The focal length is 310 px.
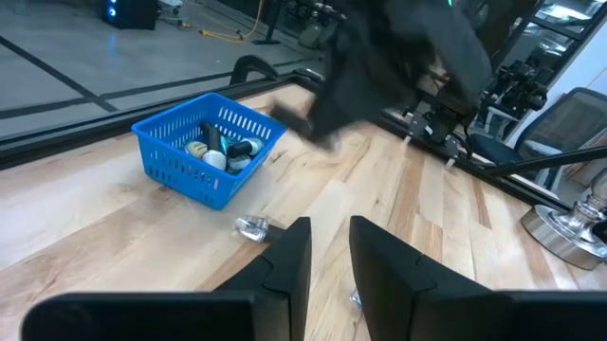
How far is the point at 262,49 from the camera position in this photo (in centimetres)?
441.4

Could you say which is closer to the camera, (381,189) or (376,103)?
(376,103)

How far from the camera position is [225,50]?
3.89 m

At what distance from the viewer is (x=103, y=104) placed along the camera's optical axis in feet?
6.57

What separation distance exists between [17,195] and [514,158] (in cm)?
258.8

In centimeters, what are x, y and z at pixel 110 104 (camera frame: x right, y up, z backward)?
(-130.2, 46.2, -203.2)

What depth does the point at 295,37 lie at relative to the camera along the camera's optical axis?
17.576 ft

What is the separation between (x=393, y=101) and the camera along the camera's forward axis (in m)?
0.21

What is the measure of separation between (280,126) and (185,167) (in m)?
0.15

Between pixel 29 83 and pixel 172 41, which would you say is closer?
pixel 29 83

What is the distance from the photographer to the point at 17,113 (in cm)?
163.5

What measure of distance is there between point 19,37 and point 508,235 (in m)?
3.27

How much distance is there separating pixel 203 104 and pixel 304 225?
1.108ft

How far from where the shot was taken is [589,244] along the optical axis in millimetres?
518

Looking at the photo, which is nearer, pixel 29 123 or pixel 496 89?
pixel 29 123

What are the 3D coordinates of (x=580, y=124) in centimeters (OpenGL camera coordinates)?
(207.0, 37.0, -228.2)

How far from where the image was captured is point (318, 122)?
9.35 inches

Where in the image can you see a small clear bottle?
[252,227]
